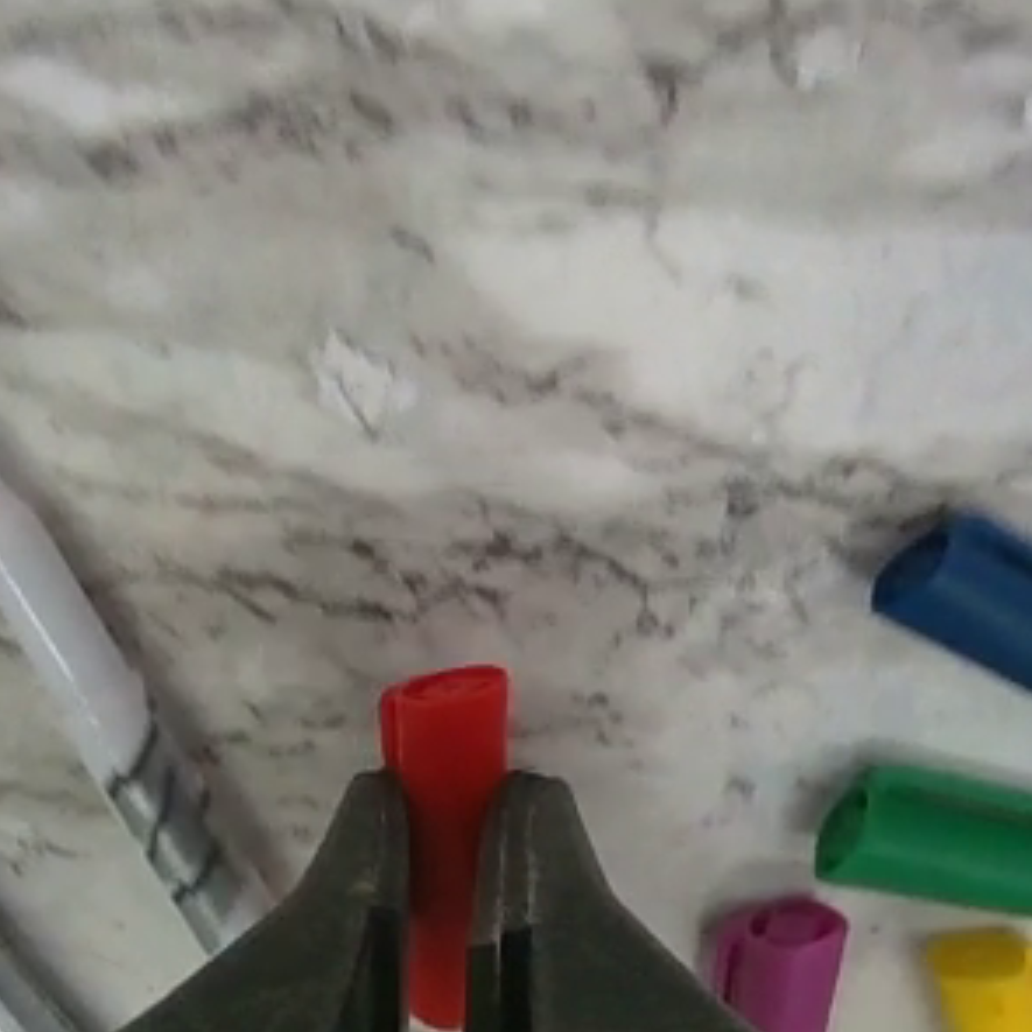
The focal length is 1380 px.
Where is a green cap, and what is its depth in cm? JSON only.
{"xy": [921, 834], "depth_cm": 15.6}
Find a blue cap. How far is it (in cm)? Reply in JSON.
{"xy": [977, 589], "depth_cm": 14.4}
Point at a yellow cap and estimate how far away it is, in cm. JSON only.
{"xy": [998, 1009], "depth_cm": 16.4}
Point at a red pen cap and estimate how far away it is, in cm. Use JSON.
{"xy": [439, 722], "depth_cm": 13.5}
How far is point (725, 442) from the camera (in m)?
0.146
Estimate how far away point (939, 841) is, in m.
0.156
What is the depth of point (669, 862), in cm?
16.5
